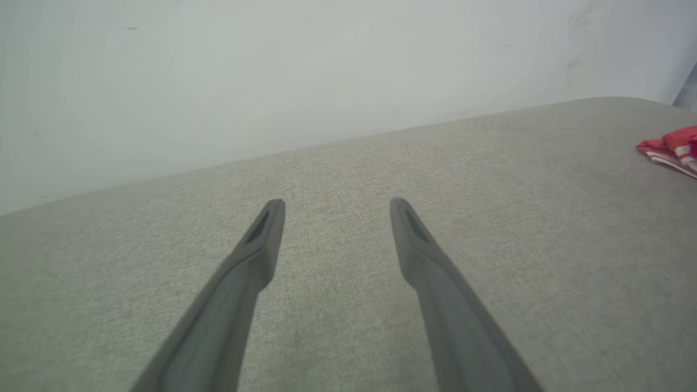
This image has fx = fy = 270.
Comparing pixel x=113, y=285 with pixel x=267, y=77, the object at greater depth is pixel x=267, y=77.
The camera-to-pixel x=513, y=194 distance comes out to 22.5 cm.
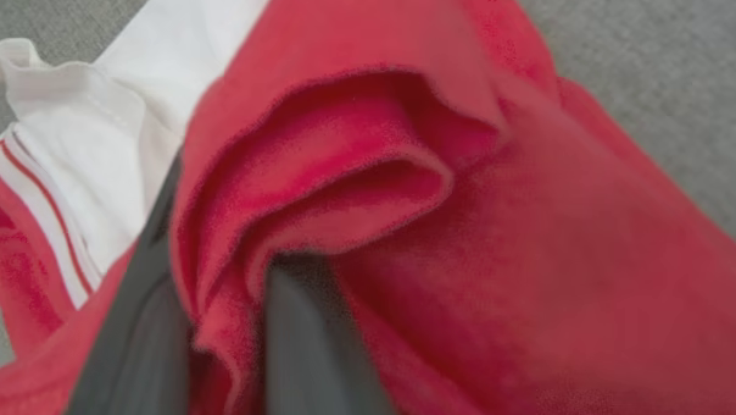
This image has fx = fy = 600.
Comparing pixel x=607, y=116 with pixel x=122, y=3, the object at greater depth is pixel x=122, y=3.
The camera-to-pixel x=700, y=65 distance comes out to 15.6 cm.
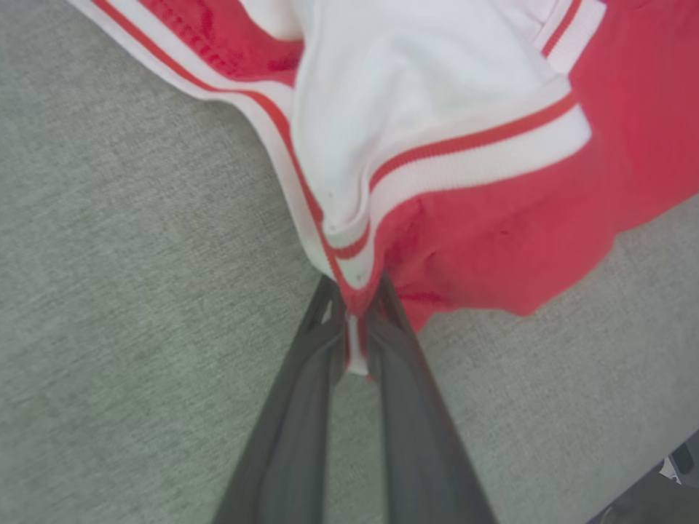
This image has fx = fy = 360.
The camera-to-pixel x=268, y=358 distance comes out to 12.2 cm.
